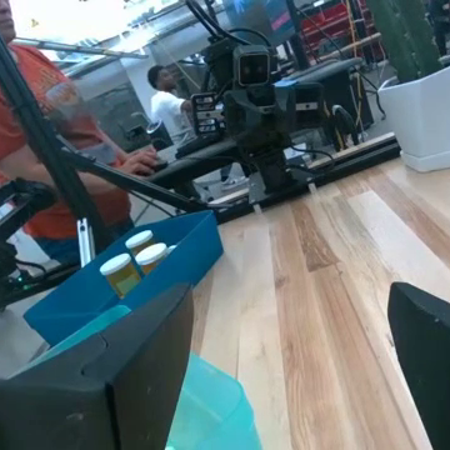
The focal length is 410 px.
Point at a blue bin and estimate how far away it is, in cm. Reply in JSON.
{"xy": [84, 298], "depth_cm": 61.8}
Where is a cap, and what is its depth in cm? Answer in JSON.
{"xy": [116, 263], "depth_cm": 57.8}
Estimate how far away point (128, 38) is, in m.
4.575
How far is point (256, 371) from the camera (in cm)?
36.9
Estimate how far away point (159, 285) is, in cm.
51.5
